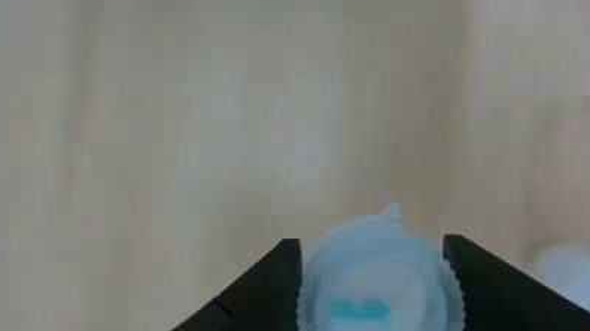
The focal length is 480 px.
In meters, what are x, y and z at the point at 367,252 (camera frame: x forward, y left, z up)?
(0.095, -0.014, -0.017)

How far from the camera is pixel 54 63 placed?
220 mm

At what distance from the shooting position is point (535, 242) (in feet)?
0.987

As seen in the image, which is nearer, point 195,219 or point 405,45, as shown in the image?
point 195,219

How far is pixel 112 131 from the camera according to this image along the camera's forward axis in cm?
21.5

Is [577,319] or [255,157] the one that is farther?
[255,157]

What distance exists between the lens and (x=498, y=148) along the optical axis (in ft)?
0.996

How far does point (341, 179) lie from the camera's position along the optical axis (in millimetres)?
319

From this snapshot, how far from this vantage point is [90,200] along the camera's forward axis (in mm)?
215

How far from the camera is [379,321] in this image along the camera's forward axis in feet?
0.307

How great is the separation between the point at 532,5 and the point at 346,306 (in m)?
0.281

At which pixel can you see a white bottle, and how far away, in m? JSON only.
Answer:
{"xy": [380, 325], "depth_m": 0.094}

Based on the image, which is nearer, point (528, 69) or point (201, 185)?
point (201, 185)

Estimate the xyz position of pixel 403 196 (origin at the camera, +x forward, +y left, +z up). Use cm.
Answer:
(31.3, -7.1, -2.0)

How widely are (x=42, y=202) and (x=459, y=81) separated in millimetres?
245

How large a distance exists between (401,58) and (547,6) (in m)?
0.097

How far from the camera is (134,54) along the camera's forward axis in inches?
8.64

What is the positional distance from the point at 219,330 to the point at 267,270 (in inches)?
0.87
